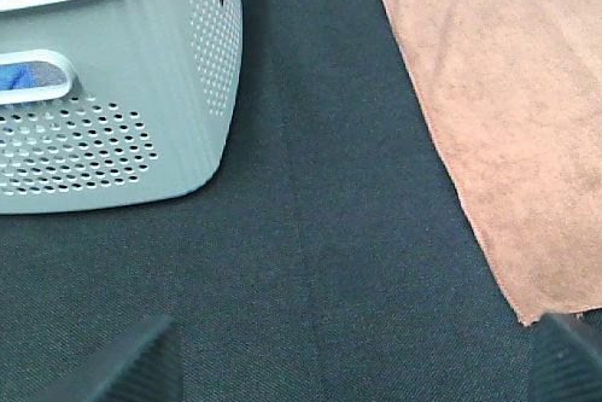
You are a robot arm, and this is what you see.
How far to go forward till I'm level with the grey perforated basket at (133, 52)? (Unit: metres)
Approx. 0.274 m

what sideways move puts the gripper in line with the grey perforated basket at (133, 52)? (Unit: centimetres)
Left 13.1 cm

